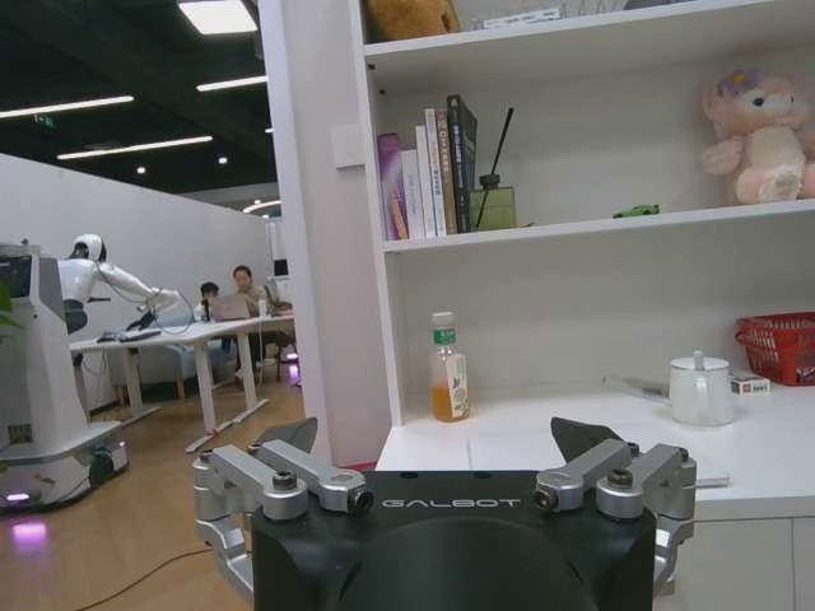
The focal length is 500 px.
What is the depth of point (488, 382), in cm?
115.8
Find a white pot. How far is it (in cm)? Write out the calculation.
Location: (699, 390)
Edges: (701, 351), (701, 425)
Size in the image = 425 - 351 = 74 px
Real size ≈ 12.1 cm
Depth = focal length · real size / size in the image = 500 · 12.1 / 74 = 81.8 cm
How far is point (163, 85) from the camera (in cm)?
597.8
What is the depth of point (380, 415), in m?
1.20
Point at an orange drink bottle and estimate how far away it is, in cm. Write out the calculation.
Location: (448, 368)
Edges: (444, 312), (451, 422)
Size in the image = √((451 - 444)² + (422 - 312)²) = 110 px
Real size ≈ 20.6 cm
Depth = focal length · real size / size in the image = 500 · 20.6 / 110 = 93.6 cm
